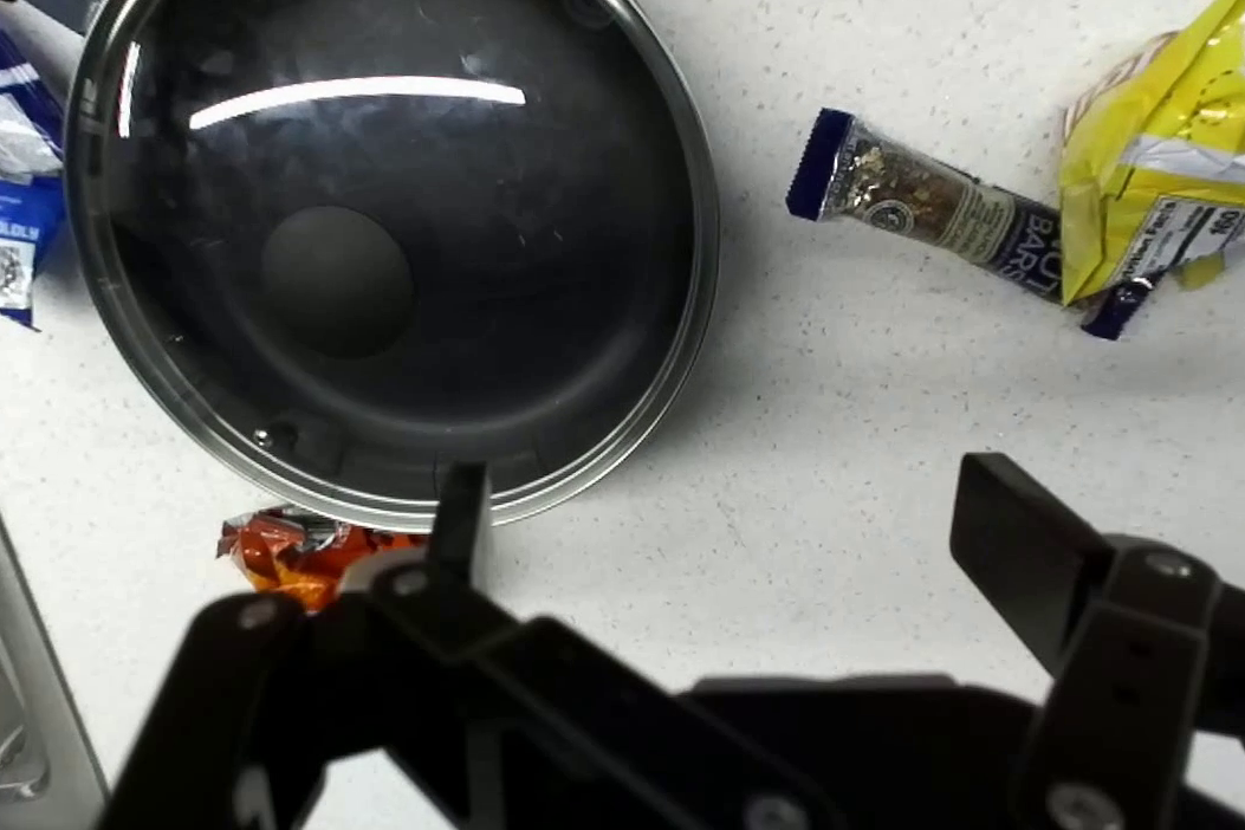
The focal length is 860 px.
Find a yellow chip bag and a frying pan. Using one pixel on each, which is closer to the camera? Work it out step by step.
Yellow chip bag: at (1186, 148), depth ≈ 29.0 cm
Frying pan: at (393, 181), depth ≈ 39.6 cm
Depths: 29.0 < 39.6
Answer: yellow chip bag
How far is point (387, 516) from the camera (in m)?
0.418
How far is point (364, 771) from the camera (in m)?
0.582
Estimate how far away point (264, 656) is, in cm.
9.7
